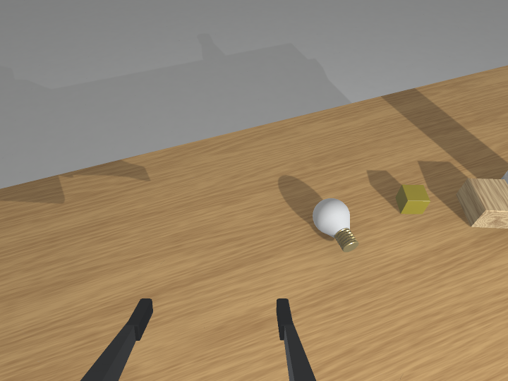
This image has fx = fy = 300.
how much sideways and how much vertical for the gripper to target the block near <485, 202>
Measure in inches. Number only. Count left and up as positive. [-9.9, 0.5]
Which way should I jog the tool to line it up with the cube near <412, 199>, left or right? right
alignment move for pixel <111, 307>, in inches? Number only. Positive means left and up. [4.2, -2.8]
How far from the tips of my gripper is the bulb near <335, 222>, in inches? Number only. 6.4
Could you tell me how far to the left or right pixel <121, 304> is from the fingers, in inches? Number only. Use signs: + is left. 3.9
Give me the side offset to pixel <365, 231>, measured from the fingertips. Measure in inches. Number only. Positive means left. -5.5
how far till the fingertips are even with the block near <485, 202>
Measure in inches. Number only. 5.5
